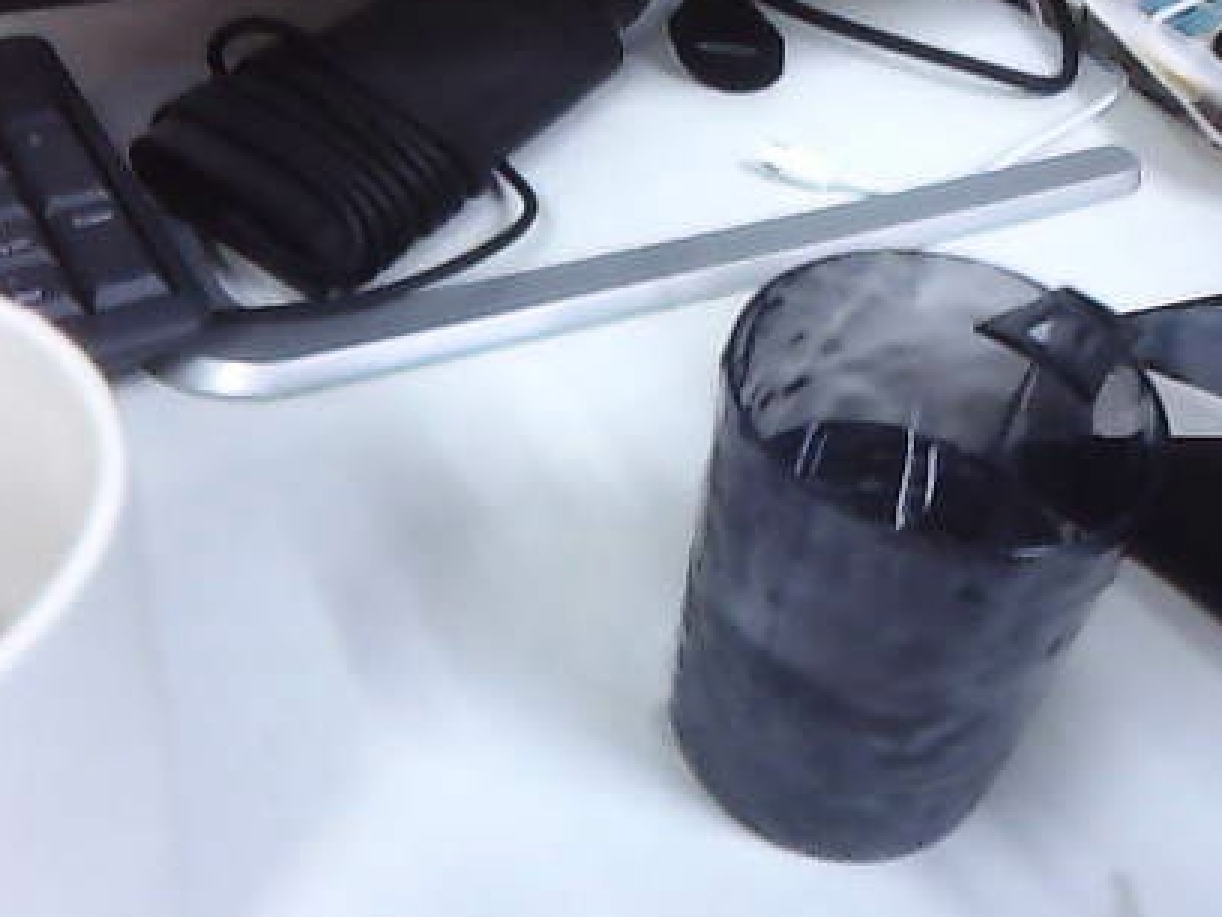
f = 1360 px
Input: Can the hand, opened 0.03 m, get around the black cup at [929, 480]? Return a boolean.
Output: False
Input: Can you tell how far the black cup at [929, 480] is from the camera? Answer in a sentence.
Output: The distance between the camera and the black cup at [929, 480] comes out to 0.267 m.
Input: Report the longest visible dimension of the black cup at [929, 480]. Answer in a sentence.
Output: From one end to the other, the black cup at [929, 480] is roughly 0.116 m.
